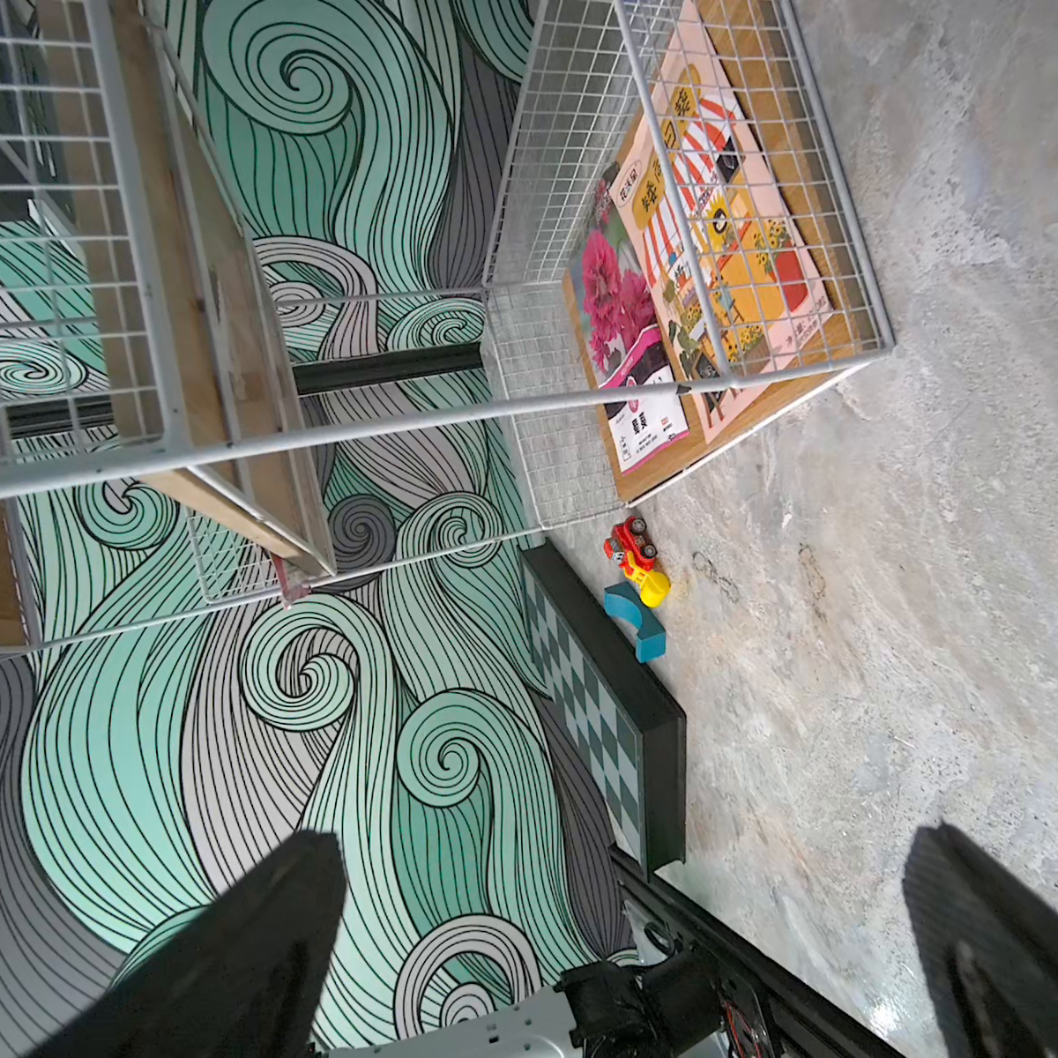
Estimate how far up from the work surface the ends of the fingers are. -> 18.2 cm
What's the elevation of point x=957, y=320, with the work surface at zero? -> 0.0 cm
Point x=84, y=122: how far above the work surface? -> 24.9 cm
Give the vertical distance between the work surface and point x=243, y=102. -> 21.6 cm
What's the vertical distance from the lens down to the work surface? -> 20.6 cm
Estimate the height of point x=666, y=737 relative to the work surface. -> 1.6 cm
